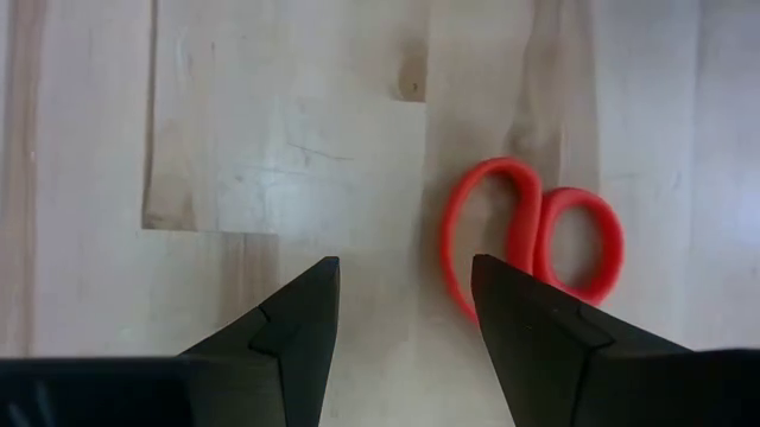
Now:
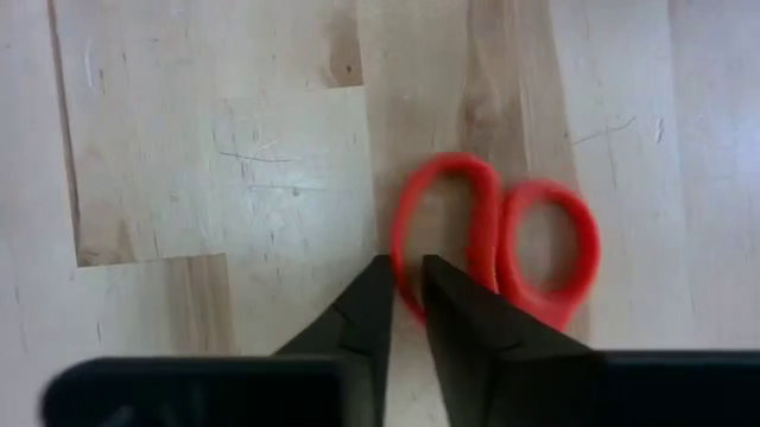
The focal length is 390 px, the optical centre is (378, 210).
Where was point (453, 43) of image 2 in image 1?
[508, 77]
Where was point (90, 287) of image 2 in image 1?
[150, 249]
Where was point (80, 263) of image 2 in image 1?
[144, 226]
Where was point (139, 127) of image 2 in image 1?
[218, 110]
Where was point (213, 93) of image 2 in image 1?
[290, 89]
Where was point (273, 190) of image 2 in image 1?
[331, 184]
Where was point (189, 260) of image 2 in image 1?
[245, 236]
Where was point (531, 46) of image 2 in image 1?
[575, 90]
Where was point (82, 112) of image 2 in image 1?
[169, 89]
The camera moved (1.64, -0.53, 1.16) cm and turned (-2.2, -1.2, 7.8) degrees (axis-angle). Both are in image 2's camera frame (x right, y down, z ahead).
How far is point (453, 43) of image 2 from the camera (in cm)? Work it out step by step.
Same point in image 1: (508, 77)
Lens distortion: small
With the camera's turn undone = (508, 77) rotated by (2.2, 1.2, -7.8) degrees = (498, 42)
Shift in x = 498 - 453 = 45 px
Pixels from centre = 498 - 378 = 120 px
Depth = (focal length * move right - pixels from centre * move ahead) / shift = (390 * 1.64 - 120 * 1.16) / 45 = (639.6 - 139.2) / 45 = 500.4 / 45 = 11.1 cm
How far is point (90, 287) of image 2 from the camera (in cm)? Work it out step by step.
Same point in image 1: (150, 249)
Lens distortion: small
With the camera's turn undone = (150, 249) rotated by (2.2, 1.2, -7.8) degrees = (168, 263)
Shift in x = 168 - 90 = 78 px
Pixels from centre = 168 - 378 = -210 px
Depth = (focal length * move right - pixels from centre * move ahead) / shift = (390 * 1.64 - (-210) * 1.16) / 78 = (639.6 - (-243.6)) / 78 = 883.2 / 78 = 11.3 cm
